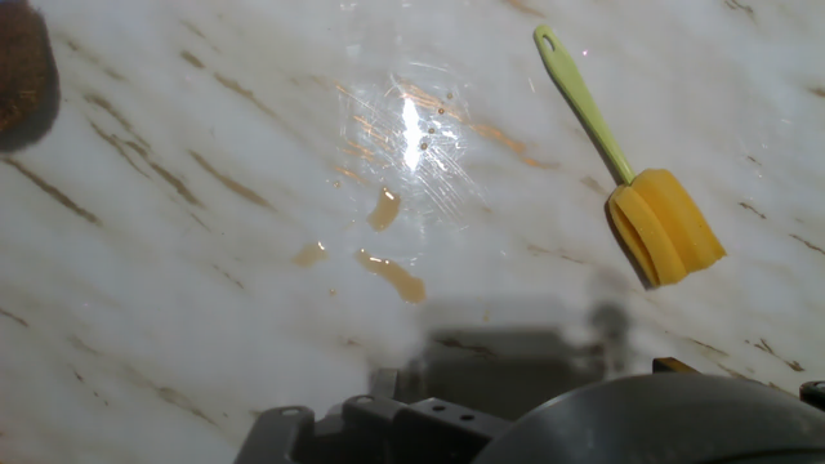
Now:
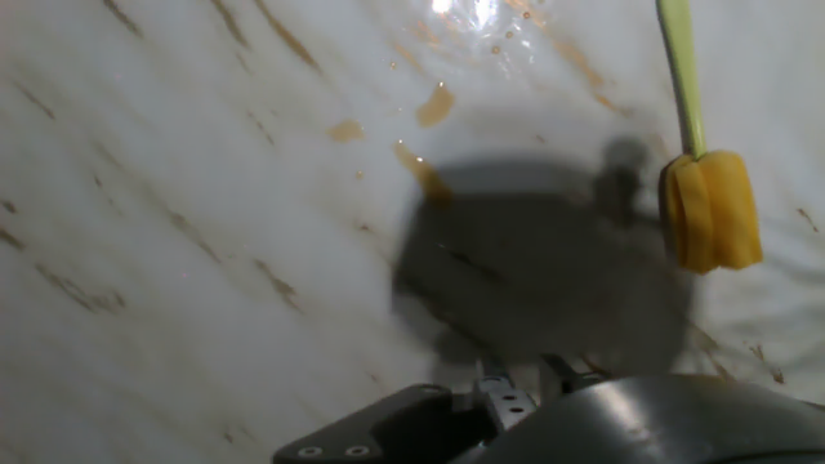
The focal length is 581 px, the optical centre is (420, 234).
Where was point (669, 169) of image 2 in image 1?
[610, 201]
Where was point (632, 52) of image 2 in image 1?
[540, 114]
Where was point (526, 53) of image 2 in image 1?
[451, 141]
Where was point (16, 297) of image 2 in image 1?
out of view
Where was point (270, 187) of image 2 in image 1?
[249, 330]
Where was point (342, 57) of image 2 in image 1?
[289, 190]
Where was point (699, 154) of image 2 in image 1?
[630, 179]
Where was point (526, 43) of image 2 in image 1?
[448, 133]
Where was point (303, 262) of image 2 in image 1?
[298, 396]
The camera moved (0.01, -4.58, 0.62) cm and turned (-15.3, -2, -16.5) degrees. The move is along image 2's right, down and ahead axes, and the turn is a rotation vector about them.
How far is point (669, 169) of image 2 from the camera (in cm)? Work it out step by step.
Same point in image 1: (610, 201)
Lens distortion: small
With the camera's turn undone = (610, 201) rotated by (15.3, 2, 16.5) degrees = (665, 103)
Disparity in y = 103 - 169 = -66 px
Pixels from centre = 103 - 234 = -131 px
Depth = (focal length × move down - pixels from centre × move ahead) / disparity = (581 × (-4.58) - (-131) × 0.62) / (-66) = (-2660.98 - (-81.22)) / (-66) = -2579.76 / (-66) = 39.1 cm
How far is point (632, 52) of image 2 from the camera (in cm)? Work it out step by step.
Same point in image 1: (540, 114)
Lens distortion: small
With the camera's turn undone = (540, 114) rotated by (15.3, 2, 16.5) degrees = (629, -13)
Disparity in y = -13 - 52 = -65 px
Pixels from centre = -13 - 234 = -247 px
Depth = (focal length × move down - pixels from centre × move ahead) / disparity = (581 × (-4.58) - (-247) × 0.62) / (-65) = (-2660.98 - (-153.14)) / (-65) = -2507.84 / (-65) = 38.6 cm
